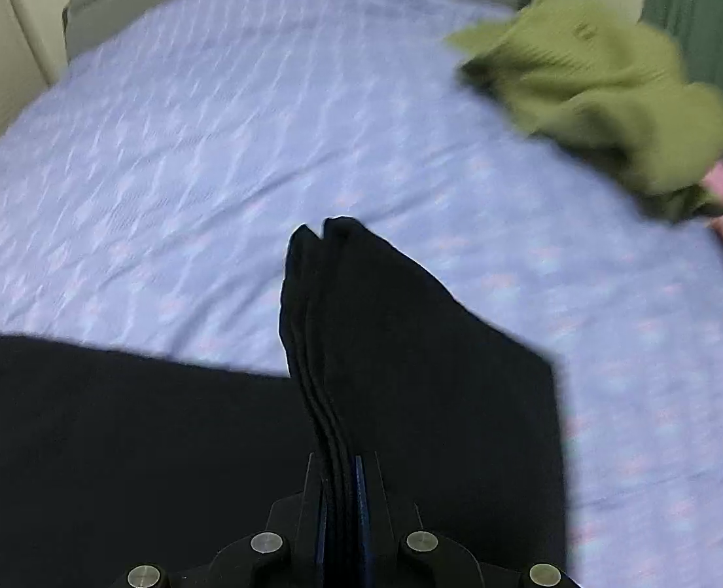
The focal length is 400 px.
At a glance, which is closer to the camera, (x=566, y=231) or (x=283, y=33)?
(x=566, y=231)

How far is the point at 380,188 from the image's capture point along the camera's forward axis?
0.421 metres

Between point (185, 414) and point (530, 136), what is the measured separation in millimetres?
528

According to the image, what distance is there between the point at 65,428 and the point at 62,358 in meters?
0.081

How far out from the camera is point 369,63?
66.0cm

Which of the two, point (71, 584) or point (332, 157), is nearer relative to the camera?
point (71, 584)

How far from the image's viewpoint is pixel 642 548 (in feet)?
0.671

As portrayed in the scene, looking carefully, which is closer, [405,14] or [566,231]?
[566,231]

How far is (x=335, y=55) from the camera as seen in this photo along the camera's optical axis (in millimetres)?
693

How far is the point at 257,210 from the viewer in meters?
0.412

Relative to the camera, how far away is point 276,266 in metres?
0.367

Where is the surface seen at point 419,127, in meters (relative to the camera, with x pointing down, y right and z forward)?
(-0.220, 0.076, 0.493)

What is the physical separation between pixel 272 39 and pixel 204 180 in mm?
573

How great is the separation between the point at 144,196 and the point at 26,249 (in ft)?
0.676

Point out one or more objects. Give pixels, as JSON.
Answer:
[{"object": "pants", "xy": [400, 361]}]

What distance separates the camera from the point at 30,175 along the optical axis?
1.818 ft

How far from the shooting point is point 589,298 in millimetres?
330

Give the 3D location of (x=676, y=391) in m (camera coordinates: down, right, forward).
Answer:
(0.074, 0.287, 0.274)
